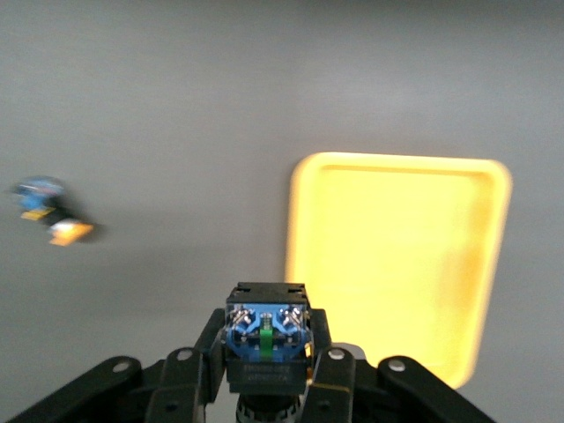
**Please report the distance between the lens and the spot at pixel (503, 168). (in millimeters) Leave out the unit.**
441

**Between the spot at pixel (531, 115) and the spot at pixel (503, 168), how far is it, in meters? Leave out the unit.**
0.073

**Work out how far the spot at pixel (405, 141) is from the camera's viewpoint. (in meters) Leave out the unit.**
0.423

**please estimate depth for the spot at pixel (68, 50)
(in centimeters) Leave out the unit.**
37.2

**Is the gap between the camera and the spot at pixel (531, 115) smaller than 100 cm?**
Yes

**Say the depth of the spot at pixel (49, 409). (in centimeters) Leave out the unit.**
9.1

